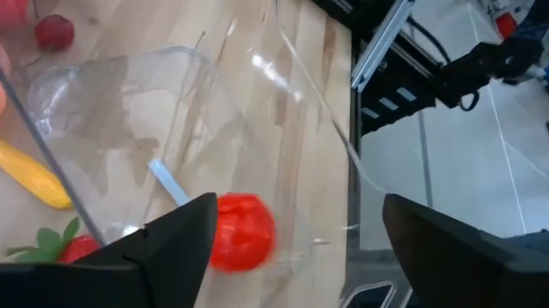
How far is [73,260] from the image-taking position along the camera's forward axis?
0.15 metres

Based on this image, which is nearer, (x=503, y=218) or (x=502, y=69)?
(x=502, y=69)

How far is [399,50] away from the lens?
473 millimetres

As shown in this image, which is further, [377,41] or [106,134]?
[377,41]

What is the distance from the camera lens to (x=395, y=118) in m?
0.59

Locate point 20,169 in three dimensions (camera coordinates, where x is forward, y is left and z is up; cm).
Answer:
(16.3, 14.7, -0.9)

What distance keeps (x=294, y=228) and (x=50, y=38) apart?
0.24m

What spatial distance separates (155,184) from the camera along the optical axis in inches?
8.32

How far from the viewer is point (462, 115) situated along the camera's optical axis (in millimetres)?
2673

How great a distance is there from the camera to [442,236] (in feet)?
0.24

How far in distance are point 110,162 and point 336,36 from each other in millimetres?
348

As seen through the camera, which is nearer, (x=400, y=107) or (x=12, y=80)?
(x=12, y=80)

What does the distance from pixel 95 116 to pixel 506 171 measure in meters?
3.66

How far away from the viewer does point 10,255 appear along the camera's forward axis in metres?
0.16

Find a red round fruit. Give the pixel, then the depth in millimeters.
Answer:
[241,232], 182 millimeters

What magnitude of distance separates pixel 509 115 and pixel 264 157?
14.309 feet

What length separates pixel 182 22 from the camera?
0.27 m

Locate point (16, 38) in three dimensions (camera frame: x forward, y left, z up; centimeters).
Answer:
(18.9, 17.1, 7.7)
